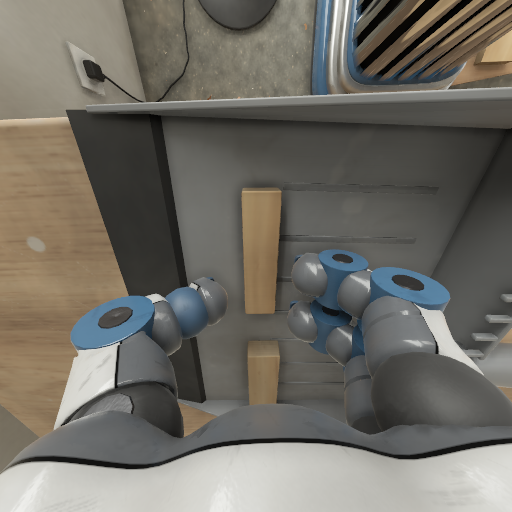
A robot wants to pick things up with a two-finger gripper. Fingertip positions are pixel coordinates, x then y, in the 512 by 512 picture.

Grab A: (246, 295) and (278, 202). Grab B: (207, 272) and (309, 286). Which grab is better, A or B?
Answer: B

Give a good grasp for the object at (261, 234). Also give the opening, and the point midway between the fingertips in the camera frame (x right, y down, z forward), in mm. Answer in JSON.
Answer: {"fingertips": [[227, 254], [293, 254]], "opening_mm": 41, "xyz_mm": [3, -1, 120]}

